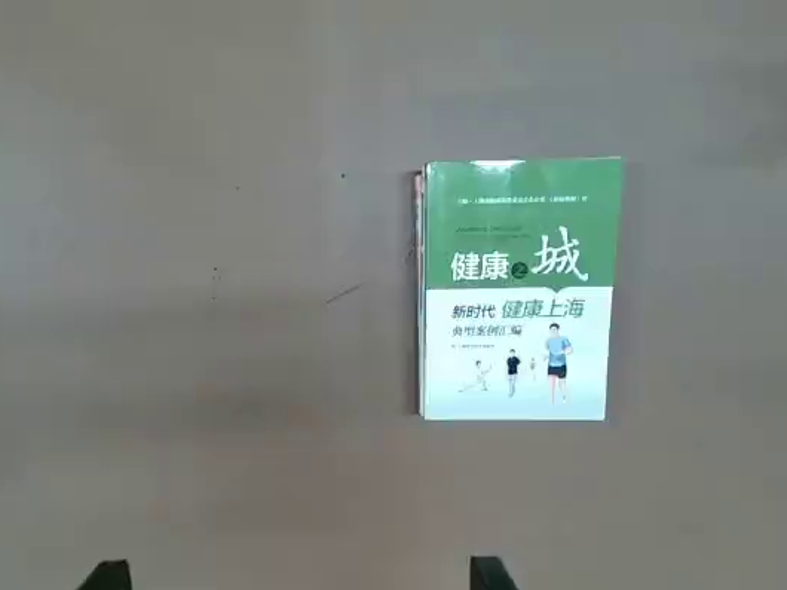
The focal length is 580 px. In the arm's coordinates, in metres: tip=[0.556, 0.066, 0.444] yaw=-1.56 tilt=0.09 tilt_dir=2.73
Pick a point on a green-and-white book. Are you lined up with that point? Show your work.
Green-and-white book: pixel (520, 292)
Where the gripper would land: (346, 327)
Error right in the picture ≈ 0.160 m
Error up in the picture ≈ 0.040 m
Picture right, in the arm's axes = (cos(yaw), sin(yaw)) = (cos(-1.56), sin(-1.56)) = (0.011, -1.000)
Picture up, in the arm's axes = (-sin(yaw), cos(yaw)) = (1.000, 0.011)
Move = error right * picture right + error up * picture up = 0.160 * (0.011, -1.000) + 0.040 * (1.000, 0.011) = (0.042, -0.160) m
Goal = tip + move = (0.556, 0.066) + (0.042, -0.160) = (0.598, -0.094) m
Length of the move = sqrt(0.042^2 + (-0.160)^2) = 0.165 m
Lined up (within 0.02 m)? 0.165 >= 0.02, so no
